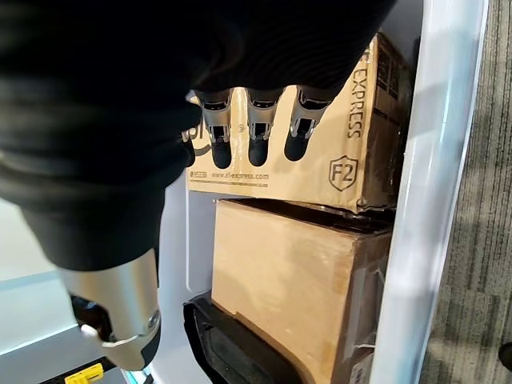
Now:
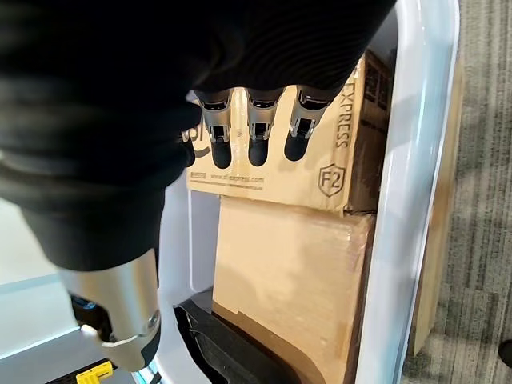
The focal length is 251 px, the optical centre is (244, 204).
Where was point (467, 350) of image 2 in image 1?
[467, 353]
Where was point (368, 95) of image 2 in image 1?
[380, 82]
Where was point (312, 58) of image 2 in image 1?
on the gripper
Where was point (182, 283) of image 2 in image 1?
[178, 283]
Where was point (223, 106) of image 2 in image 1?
on the gripper
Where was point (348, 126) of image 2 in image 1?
[360, 114]
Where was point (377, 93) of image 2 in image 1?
[388, 80]
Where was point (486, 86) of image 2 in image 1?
[492, 84]
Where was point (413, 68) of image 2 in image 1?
[441, 46]
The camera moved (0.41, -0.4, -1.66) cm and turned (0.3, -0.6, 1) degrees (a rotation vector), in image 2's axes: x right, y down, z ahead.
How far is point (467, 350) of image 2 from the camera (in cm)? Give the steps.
Match in image 1: (467, 353)
Lens distortion: small
With the camera's turn undone = (467, 353) rotated by (-0.3, 0.6, -1) degrees = (475, 352)
Shift in x = 475 − 467 = 8 px, too small to triangulate
Estimated depth ≈ 60.9 cm
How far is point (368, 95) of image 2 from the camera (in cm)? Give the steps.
Match in image 1: (380, 82)
Lens distortion: small
With the camera's turn undone = (380, 82) rotated by (-0.3, 0.6, -1) degrees = (381, 81)
Shift in y = 81 − 95 = -14 px
Pixels from centre = 81 − 204 = -123 px
Depth = (focal length × move down − pixels from centre × move ahead) / shift = (251 × (-0.4) − (-123) × (-1.66)) / (-14) = (-100.4 − 204.18) / (-14) = -304.58 / (-14) = 21.8 cm
